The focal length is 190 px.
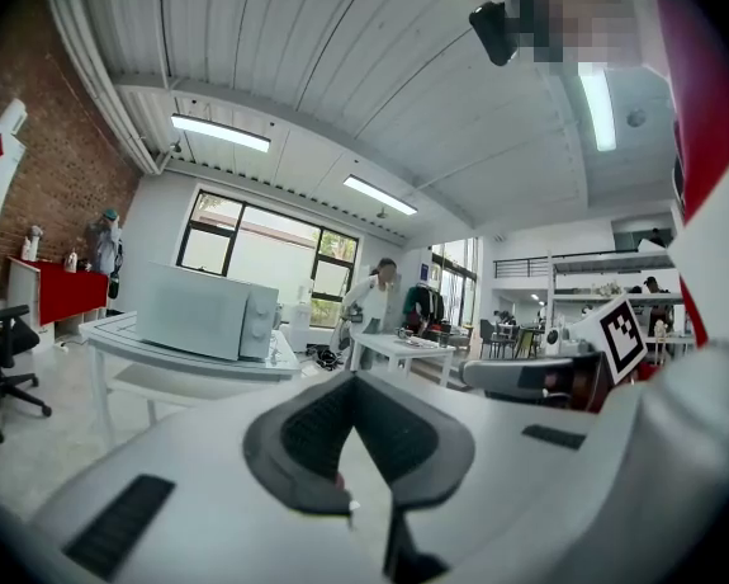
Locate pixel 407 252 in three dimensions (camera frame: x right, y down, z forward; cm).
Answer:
(109.3, -99.9, 471.0)

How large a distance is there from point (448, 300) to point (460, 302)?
2.047 ft

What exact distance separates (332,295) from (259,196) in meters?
2.486

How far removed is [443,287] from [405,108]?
501.8cm

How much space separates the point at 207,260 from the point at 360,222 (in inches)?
123.39

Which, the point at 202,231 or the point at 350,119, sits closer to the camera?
the point at 350,119

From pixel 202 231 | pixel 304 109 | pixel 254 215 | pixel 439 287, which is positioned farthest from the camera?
pixel 439 287

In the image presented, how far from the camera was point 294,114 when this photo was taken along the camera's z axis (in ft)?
4.587

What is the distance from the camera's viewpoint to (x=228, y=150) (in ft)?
6.434

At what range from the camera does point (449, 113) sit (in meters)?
1.305

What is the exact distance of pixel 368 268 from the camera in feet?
12.450

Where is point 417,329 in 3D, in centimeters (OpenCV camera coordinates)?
(130.0, 91.9, 459.5)

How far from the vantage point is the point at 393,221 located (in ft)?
12.919

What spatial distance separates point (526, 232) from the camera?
5045mm

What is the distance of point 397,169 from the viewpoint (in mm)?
2123

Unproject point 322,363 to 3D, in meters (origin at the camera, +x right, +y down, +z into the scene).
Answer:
(-0.579, 1.018, 2.585)

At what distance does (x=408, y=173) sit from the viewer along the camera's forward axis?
7.313ft

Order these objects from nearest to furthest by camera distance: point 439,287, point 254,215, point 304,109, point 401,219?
point 304,109
point 254,215
point 401,219
point 439,287

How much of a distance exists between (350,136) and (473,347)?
5714 mm

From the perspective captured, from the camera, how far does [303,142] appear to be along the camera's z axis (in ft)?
6.292

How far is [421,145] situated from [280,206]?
103.89 inches

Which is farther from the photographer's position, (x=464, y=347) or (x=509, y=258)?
(x=509, y=258)
